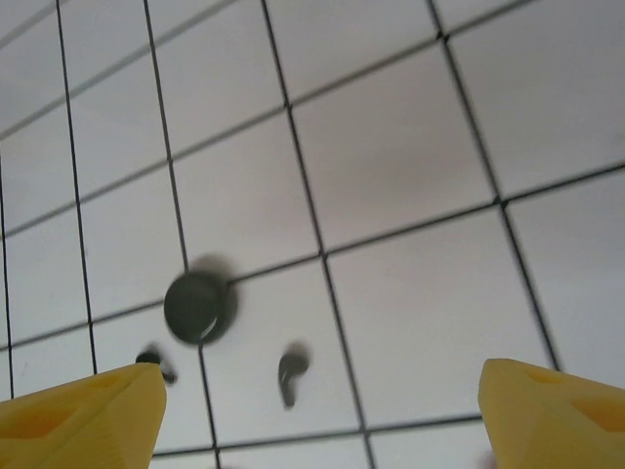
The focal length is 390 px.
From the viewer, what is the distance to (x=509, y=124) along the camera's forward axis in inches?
7.79

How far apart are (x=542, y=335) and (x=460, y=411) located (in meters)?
0.055

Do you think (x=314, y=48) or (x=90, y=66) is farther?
(x=90, y=66)

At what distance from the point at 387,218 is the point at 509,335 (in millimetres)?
85

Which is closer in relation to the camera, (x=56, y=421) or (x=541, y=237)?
(x=56, y=421)

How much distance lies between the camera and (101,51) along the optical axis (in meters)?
0.328

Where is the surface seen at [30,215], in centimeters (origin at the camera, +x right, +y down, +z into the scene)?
(-25.1, -2.1, 34.0)

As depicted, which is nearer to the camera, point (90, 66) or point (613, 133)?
point (613, 133)

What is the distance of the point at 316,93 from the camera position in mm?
243

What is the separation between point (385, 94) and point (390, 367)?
0.155 metres

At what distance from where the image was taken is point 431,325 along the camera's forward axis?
202 millimetres

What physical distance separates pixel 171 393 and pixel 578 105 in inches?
11.50

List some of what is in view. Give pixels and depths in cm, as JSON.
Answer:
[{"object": "black earbud", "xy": [290, 371], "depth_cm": 22.5}, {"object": "black case", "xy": [198, 306], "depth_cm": 24.3}]

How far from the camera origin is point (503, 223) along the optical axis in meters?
0.194

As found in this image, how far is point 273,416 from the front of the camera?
0.230m

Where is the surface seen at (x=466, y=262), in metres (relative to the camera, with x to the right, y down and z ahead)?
(0.079, 0.012, 0.198)

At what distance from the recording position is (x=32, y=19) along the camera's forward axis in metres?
0.371

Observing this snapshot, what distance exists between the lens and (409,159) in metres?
0.216
